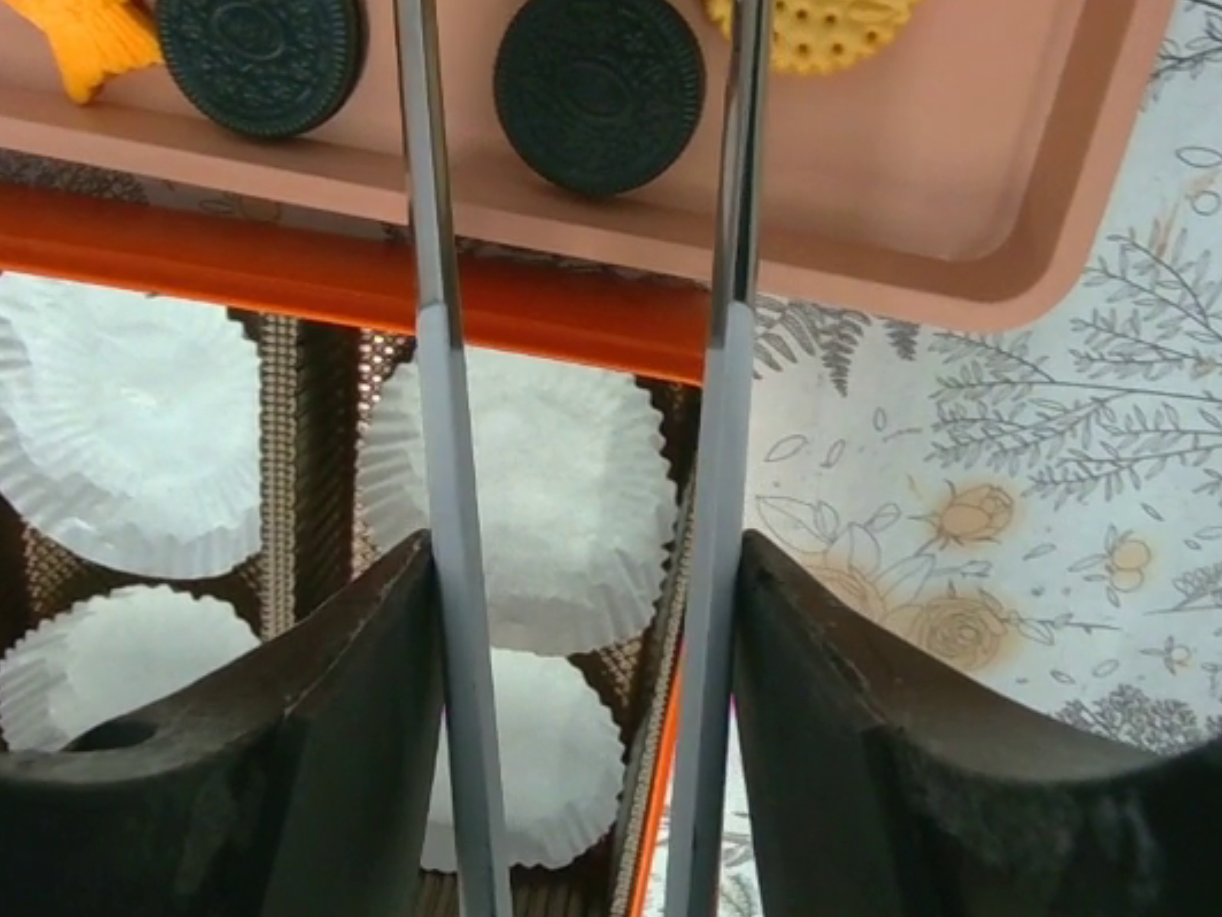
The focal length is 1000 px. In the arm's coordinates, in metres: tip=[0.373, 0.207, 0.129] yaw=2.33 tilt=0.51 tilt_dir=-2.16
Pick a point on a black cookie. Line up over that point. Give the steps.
Black cookie: at (600, 83)
Spot straight below the gripper: (650, 321)
Gap right in the image ≈ -0.009 m
Gap up in the image ≈ 0.061 m
Image right, in the arm's axes = (cos(yaw), sin(yaw)) = (cos(2.33), sin(2.33)) = (-0.688, 0.725)
Image up, in the arm's axes = (-sin(yaw), cos(yaw)) = (-0.725, -0.688)
Move = gap right × image right + gap up × image up = -0.009 × (-0.688, 0.725) + 0.061 × (-0.725, -0.688) = (-0.038, -0.048) m
New position = tip + move = (0.373, 0.207) + (-0.038, -0.048) = (0.335, 0.159) m
Distance to move = √((-0.038)² + (-0.048)²) = 0.061 m
Already lined up (within 0.02 m)? 0.061 ≥ 0.02, so no
